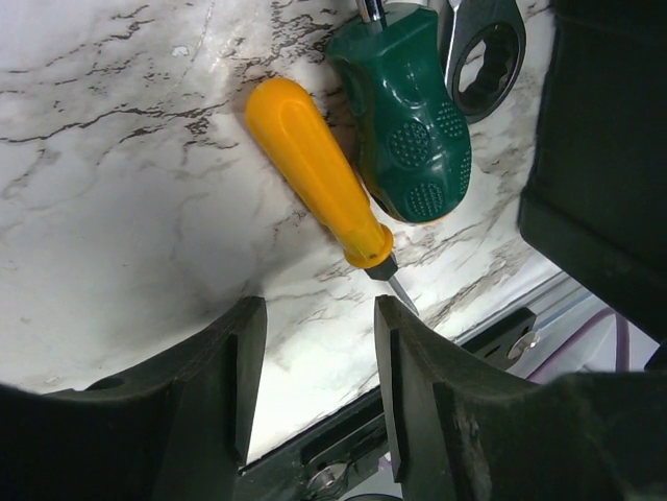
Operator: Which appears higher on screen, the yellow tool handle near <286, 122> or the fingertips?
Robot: the yellow tool handle near <286, 122>
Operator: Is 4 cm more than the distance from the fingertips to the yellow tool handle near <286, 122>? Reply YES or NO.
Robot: NO
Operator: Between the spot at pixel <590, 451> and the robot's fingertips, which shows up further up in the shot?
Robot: the robot's fingertips
